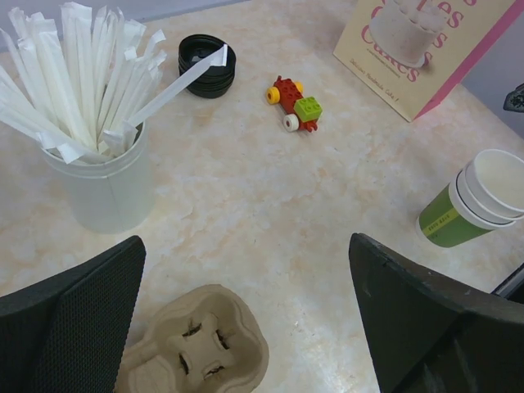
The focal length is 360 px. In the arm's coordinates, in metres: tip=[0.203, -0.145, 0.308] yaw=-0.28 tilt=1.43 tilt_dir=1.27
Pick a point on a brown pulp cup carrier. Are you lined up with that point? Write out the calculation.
Brown pulp cup carrier: at (201, 352)
Going straight down, the gripper lands at: (207, 346)
Gap right in the image ≈ -0.007 m
Gap up in the image ≈ -0.006 m
Image right, in the arm's axes = (cos(yaw), sin(yaw)) = (cos(-0.28), sin(-0.28)) = (0.961, -0.276)
Image up, in the arm's axes = (-sin(yaw), cos(yaw)) = (0.276, 0.961)
Move = gap right × image right + gap up × image up = -0.007 × (0.961, -0.276) + (-0.006) × (0.276, 0.961) = (-0.008, -0.004) m
Target = tip + move = (0.203, -0.145) + (-0.008, -0.004) = (0.195, -0.149) m
Length of the move = √((-0.008)² + (-0.004)²) = 0.009 m
Lined up (within 0.02 m)? 0.009 < 0.02, so yes
